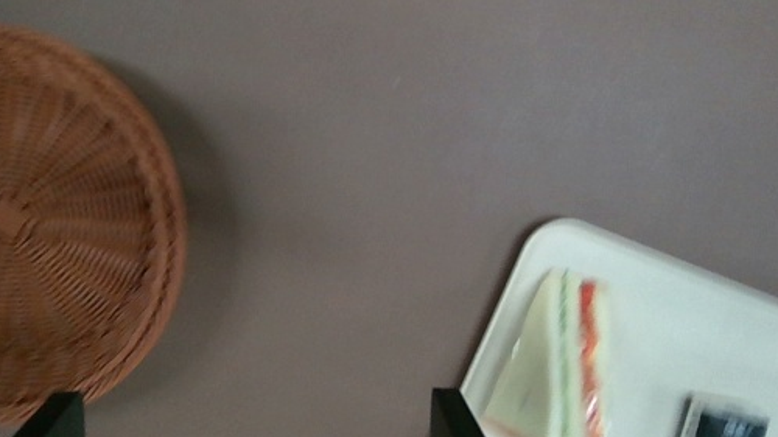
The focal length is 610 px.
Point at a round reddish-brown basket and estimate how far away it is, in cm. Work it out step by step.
Pixel: (14, 209)
Edges: (12, 27), (12, 420)
Size in the image = 420 - 27 = 393 px
True size ≈ 28.5 cm
Depth = focal length * true size / size in the image = 610 * 28.5 / 393 = 44.2 cm
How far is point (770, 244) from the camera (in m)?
0.481
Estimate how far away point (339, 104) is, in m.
0.473
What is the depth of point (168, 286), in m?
0.431
